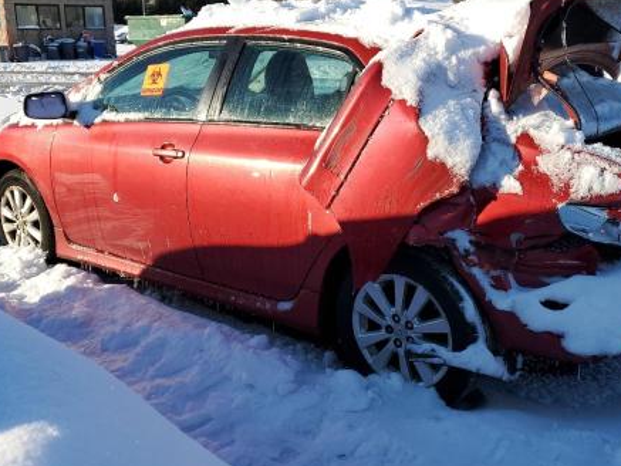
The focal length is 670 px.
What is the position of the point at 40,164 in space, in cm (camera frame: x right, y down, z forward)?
(-169, -44, 435)

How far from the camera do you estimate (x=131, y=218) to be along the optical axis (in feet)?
12.7

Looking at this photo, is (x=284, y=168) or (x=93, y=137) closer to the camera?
(x=284, y=168)

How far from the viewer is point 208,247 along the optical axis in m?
3.51

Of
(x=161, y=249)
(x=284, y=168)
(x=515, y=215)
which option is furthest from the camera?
(x=161, y=249)

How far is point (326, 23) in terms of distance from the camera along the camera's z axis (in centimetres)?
333

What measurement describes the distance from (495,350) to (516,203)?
61cm

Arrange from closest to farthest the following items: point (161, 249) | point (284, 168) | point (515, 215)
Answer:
1. point (515, 215)
2. point (284, 168)
3. point (161, 249)

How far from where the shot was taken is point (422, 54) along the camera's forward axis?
2723 mm

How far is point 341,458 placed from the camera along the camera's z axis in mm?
2560

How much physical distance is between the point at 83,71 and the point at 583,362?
68.0 ft

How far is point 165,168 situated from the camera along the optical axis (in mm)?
3590

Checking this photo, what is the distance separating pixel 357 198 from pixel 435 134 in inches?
17.5

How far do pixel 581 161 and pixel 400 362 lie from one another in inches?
46.9

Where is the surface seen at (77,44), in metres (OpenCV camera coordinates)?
(-9.96, -8.09, 29.14)

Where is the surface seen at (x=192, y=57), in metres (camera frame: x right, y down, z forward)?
(-0.65, -0.97, 3.72)

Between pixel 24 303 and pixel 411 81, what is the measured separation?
2.59 m

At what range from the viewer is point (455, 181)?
256cm

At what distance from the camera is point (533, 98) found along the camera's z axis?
2708 mm

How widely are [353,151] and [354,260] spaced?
1.54 feet

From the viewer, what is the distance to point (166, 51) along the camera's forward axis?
3849 millimetres

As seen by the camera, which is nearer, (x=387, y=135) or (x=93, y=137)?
(x=387, y=135)
